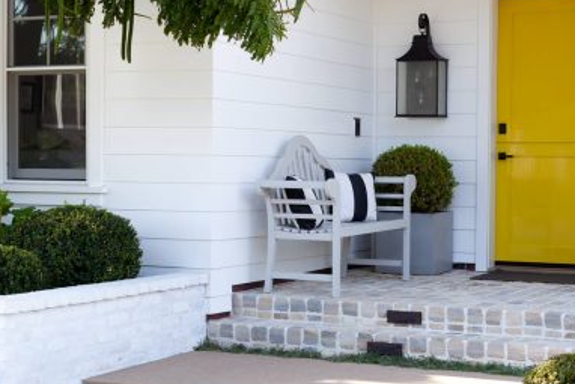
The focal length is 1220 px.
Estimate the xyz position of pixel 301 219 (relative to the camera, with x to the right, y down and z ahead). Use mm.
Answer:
(91, 173, 7741)

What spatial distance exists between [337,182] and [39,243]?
185cm

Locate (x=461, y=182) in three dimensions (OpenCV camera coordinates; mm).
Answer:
(1328, -69, 9283)

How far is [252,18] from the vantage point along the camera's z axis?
18.9 feet

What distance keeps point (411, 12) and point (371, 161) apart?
47.0 inches

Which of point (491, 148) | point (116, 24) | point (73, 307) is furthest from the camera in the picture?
point (491, 148)

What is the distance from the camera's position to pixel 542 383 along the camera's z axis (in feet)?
15.7

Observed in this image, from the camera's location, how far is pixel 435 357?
22.5ft

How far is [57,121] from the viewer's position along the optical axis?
315 inches

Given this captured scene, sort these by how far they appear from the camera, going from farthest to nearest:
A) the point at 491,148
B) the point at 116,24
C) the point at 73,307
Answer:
the point at 491,148 → the point at 116,24 → the point at 73,307

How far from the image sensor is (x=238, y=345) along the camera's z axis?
7383mm

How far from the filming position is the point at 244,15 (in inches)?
231

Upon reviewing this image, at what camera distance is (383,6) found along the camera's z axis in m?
9.49

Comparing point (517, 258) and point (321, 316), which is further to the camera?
point (517, 258)

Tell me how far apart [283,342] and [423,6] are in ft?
10.9

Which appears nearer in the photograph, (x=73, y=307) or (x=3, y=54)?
(x=73, y=307)

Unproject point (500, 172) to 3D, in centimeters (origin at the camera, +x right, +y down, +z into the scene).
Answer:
(165, -15, 939)

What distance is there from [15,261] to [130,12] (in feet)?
4.85

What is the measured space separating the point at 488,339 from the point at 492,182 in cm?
266

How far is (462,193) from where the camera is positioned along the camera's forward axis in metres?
9.28

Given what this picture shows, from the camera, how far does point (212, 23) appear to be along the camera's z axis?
613 centimetres

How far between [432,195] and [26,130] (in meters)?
2.95
